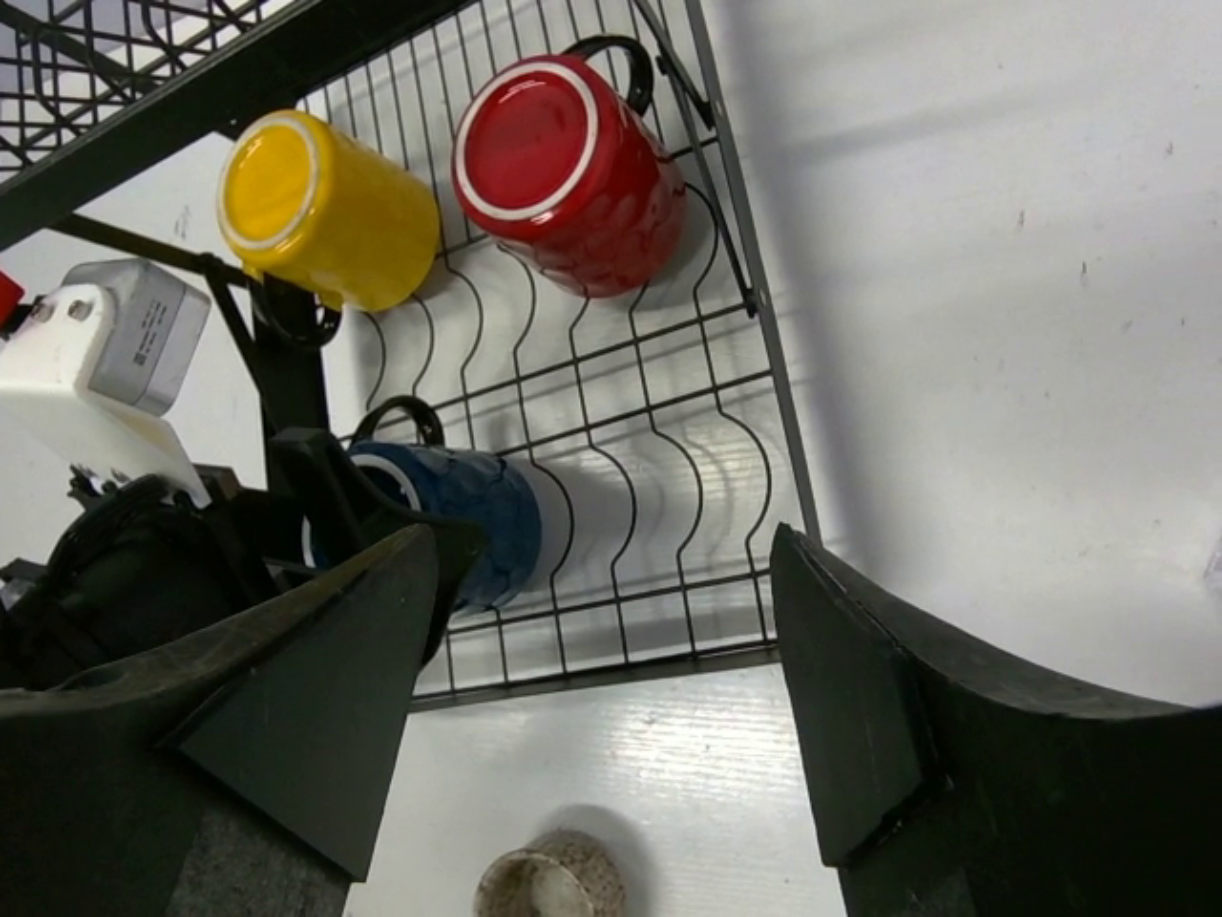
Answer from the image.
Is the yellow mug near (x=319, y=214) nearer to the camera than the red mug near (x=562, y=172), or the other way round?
the red mug
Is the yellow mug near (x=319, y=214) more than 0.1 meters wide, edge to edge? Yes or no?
no
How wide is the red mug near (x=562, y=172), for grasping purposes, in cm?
9.6 centimeters
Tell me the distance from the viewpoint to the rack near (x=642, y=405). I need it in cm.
40.1 centimeters
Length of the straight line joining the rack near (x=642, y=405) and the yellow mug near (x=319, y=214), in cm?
18.8 centimeters
